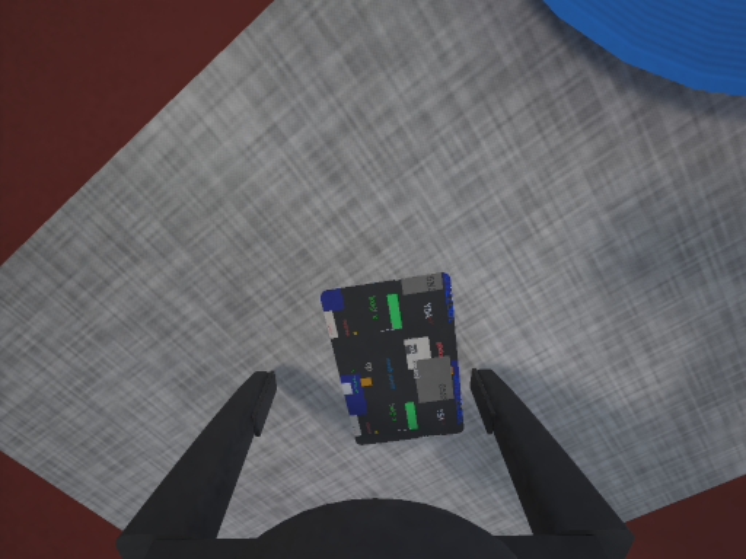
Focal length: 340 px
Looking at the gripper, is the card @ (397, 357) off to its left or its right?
The side of the gripper that the card @ (397, 357) is on is the right.
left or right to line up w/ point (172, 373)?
Relative to my fingers, point (172, 373) is on my left.
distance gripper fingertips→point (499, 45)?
Right now, point (499, 45) is 131 millimeters from the gripper tips.
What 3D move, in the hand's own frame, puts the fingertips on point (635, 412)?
In gripper coordinates, the offset from the fingertips to point (635, 412) is 127 millimeters right, 26 millimeters down and 5 millimeters forward.
